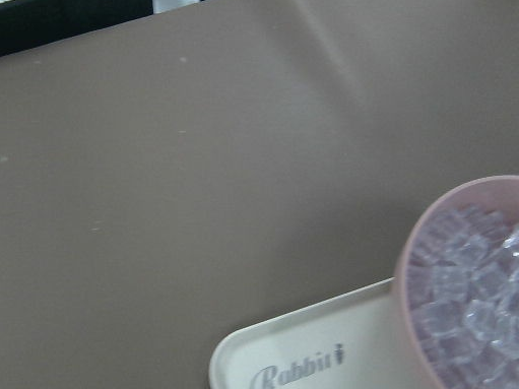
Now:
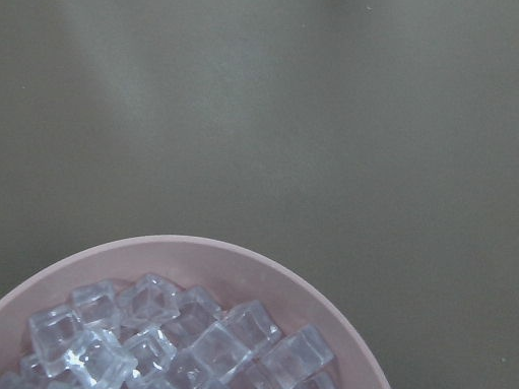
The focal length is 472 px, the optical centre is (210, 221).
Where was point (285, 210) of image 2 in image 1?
[510, 165]
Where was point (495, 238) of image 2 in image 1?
out of view
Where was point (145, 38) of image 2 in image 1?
[380, 48]
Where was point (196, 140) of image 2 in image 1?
[436, 119]
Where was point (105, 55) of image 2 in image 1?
[356, 63]
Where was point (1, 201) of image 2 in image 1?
[319, 170]
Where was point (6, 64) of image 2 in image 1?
[292, 76]
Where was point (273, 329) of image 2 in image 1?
out of view
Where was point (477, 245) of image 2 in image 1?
out of view
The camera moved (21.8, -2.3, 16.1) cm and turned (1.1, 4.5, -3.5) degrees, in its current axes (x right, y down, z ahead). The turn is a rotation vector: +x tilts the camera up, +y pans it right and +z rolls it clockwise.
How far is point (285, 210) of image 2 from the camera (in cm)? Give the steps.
Same point in image 1: (510, 165)
Lens distortion: small
With the camera's turn undone = (510, 165) rotated by (-1.1, -4.5, 3.5) degrees = (462, 193)
Parallax in x = 462 - 285 = 177 px
Pixels from centre = 462 - 210 = 252 px
Depth = (focal length · move right - pixels from centre · move ahead) / parallax = (472 · 21.8 - 252 · 16.1) / 177 = (10289.6 - 4057.2) / 177 = 6232.4 / 177 = 35.2 cm
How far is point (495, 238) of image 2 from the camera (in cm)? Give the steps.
Same point in image 1: out of view, so can't triangulate
Estimated depth ≈ 36.1 cm
